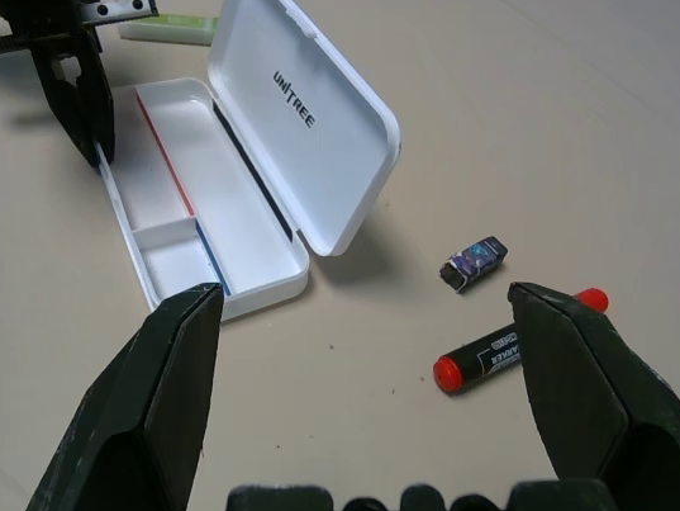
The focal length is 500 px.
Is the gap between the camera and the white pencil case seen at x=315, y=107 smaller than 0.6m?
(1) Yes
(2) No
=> 1
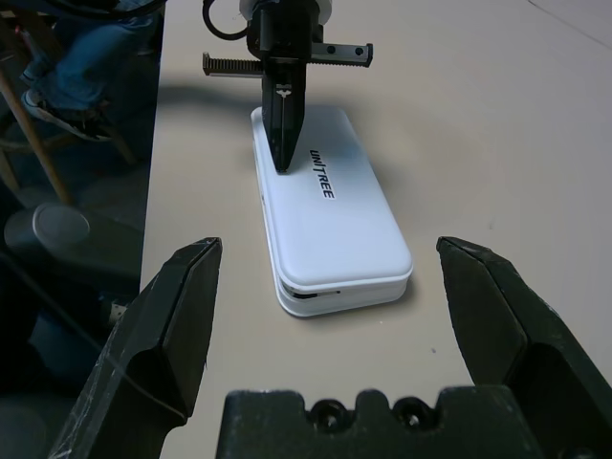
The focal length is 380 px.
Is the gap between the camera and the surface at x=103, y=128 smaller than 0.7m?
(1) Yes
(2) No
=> 2
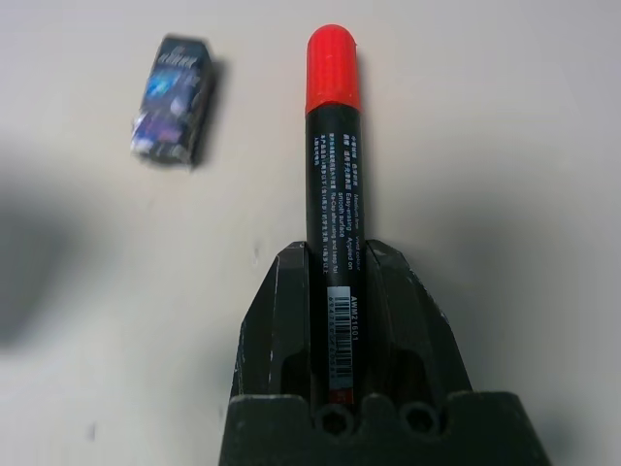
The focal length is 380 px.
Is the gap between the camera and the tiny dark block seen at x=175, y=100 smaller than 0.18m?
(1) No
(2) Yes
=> 2
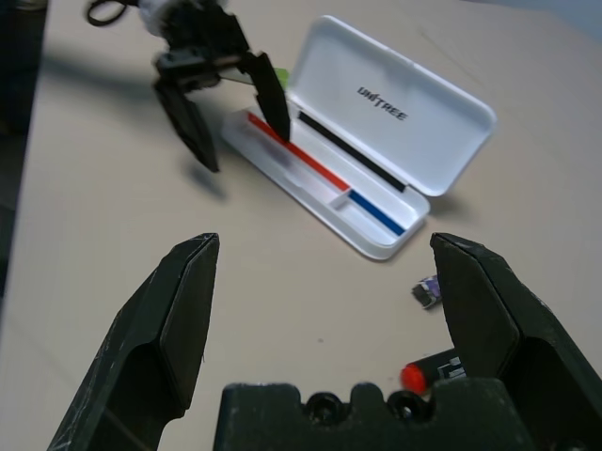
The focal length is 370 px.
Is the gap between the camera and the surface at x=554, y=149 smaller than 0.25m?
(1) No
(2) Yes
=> 1
